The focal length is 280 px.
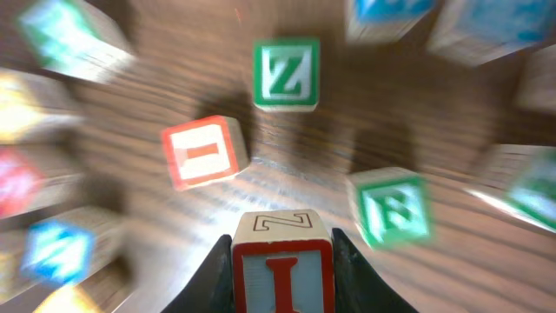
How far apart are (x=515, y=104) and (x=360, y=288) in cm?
15.3

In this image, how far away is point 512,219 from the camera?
155 millimetres

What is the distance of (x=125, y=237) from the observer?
181 mm

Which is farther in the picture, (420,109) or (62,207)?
(62,207)

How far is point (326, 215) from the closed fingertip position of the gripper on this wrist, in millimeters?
77

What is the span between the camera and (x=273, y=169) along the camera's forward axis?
167 millimetres

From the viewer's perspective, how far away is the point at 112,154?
0.178 meters

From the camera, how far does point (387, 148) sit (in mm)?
159

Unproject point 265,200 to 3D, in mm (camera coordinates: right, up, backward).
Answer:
(-6, -27, -169)

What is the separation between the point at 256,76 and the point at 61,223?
133mm

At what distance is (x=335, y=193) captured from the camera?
0.539ft

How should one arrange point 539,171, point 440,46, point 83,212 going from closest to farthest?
point 539,171 → point 440,46 → point 83,212

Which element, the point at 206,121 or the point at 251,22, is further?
the point at 251,22

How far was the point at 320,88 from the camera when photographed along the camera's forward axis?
0.161 meters

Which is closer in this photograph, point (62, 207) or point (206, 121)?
point (206, 121)

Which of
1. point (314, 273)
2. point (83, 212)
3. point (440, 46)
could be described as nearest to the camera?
point (314, 273)

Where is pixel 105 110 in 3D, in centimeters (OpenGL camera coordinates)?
(-10.7, 2.8, -17.7)

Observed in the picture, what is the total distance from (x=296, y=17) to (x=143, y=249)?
0.561ft

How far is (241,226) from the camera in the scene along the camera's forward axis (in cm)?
9.1

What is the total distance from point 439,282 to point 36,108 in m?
0.244

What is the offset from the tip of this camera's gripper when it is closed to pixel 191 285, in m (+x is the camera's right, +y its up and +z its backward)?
(-0.019, 0.005, 0.030)

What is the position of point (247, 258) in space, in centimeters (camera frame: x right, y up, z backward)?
(-0.8, -2.8, -7.7)

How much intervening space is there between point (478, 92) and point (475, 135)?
2.3 centimetres

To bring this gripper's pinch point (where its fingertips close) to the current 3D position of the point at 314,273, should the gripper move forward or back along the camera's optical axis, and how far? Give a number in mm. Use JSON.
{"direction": "back", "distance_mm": 17}

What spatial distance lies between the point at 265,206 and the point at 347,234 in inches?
2.02

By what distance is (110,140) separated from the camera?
0.178 m

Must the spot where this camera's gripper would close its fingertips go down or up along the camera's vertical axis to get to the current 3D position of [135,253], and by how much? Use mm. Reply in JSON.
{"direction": "down", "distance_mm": 29}
